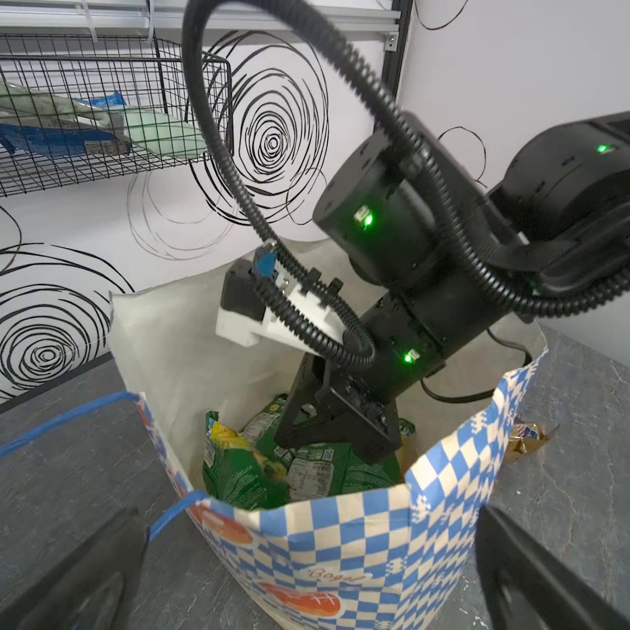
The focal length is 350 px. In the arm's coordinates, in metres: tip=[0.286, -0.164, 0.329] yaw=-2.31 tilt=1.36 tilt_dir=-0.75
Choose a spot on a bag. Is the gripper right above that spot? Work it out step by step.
Bag: at (347, 560)
Spot straight below the gripper: below the image
Gap right in the image ~ 0.022 m
Gap up in the image ~ 0.020 m
Image right, in the arm's axes = (cos(yaw), sin(yaw)) = (cos(-2.31), sin(-2.31)) = (-0.674, -0.739)
Image up, in the arm's axes = (-sin(yaw), cos(yaw)) = (0.739, -0.674)
Move = gap right * image right + gap up * image up = 0.022 * (-0.674, -0.739) + 0.020 * (0.739, -0.674) = (0.000, -0.030) m
New position = tip + move = (0.286, -0.164) + (0.000, -0.030) = (0.286, -0.194) m
Length of the move = sqrt(0.000**2 + (-0.030)**2) = 0.030 m
Lined up (within 0.02 m)? 0.030 >= 0.02, so no
